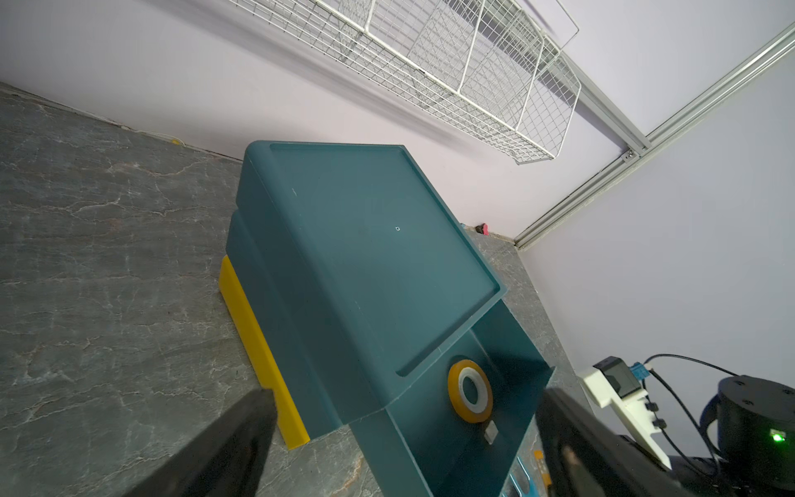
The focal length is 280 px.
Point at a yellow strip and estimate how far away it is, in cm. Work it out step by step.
Pixel: (291, 425)
Endpoints: (221, 266), (299, 445)
Size in pixels = sqrt((299 - 221)**2 + (445 - 266)**2) = 195 px
Physical size ~ 19.8 cm
Distance = focal length * physical size / size in pixels = 280 * 19.8 / 195 = 28.4 cm
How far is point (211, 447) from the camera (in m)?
0.070
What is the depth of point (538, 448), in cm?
49.5
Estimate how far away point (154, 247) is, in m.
0.341
